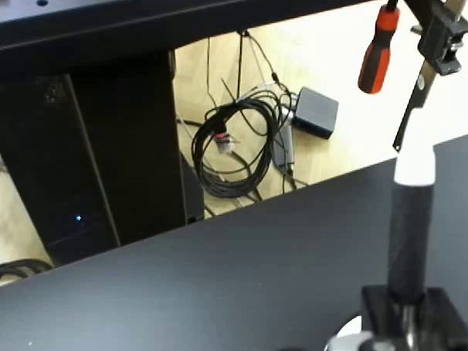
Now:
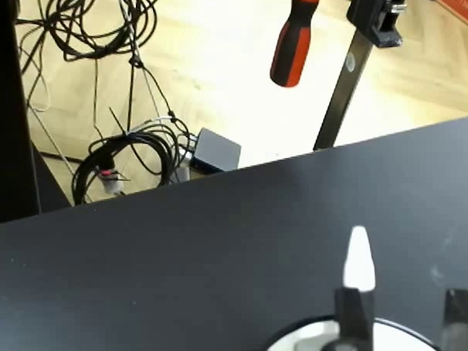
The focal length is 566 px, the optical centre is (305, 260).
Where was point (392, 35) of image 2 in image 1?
[453, 65]
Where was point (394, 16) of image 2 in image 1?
[453, 52]
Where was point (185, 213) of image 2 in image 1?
[292, 216]
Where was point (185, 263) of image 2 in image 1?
[293, 254]
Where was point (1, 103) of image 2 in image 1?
[162, 133]
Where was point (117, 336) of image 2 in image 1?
[250, 307]
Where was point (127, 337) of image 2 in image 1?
[257, 307]
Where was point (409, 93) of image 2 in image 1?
out of view
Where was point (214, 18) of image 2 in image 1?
out of view
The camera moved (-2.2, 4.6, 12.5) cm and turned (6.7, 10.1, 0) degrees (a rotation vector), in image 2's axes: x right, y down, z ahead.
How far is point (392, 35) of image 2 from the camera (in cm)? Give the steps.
Match in image 1: (453, 65)
Lens distortion: small
With the camera's turn undone = (453, 65) rotated by (-6.7, -10.1, 0) degrees = (347, 141)
Disparity in y = 141 − 35 = 106 px
Pixels from centre = 141 − 260 = -119 px
Depth = (focal length × move down − pixels from centre × move ahead) ÷ disparity = (566 × 4.6 − (-119) × 12.5) ÷ 106 = (2603.6 − (-1487.5)) ÷ 106 = 4091.1 ÷ 106 = 38.6 cm
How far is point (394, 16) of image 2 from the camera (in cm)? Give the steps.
Match in image 1: (453, 52)
Lens distortion: small
With the camera's turn undone = (453, 52) rotated by (-6.7, -10.1, 0) degrees = (347, 129)
Disparity in y = 129 − 16 = 113 px
Pixels from centre = 129 − 260 = -131 px
Depth = (focal length × move down − pixels from centre × move ahead) ÷ disparity = (566 × 4.6 − (-131) × 12.5) ÷ 113 = (2603.6 − (-1637.5)) ÷ 113 = 4241.1 ÷ 113 = 37.5 cm
